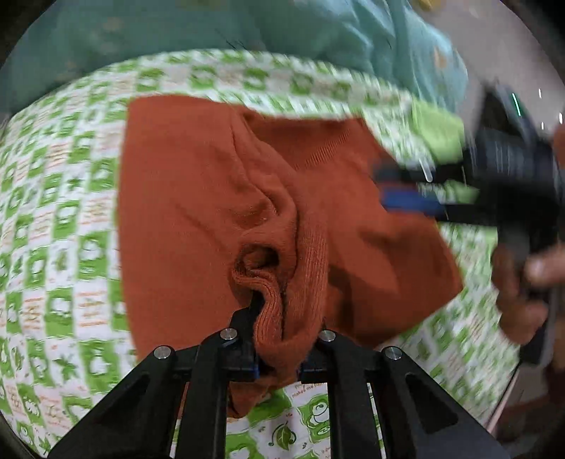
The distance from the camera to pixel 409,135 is 38 cm.
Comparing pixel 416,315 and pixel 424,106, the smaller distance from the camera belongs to pixel 416,315.
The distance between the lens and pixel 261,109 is 27 cm.
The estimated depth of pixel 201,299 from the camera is 15 cm.
